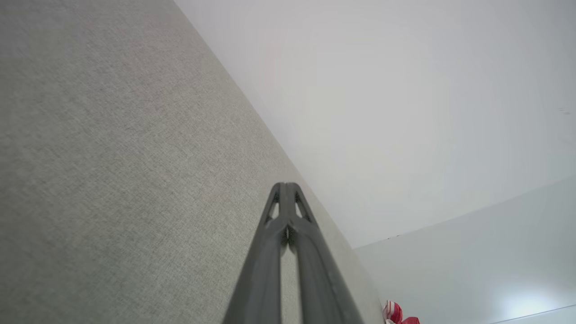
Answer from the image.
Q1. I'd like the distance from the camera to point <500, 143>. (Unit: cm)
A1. 57.3 cm.

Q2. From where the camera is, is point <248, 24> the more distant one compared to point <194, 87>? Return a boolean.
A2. True

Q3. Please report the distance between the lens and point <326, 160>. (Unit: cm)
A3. 65.2 cm.

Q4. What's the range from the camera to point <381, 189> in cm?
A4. 69.1 cm.

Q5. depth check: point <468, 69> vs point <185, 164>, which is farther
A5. Point <468, 69>.

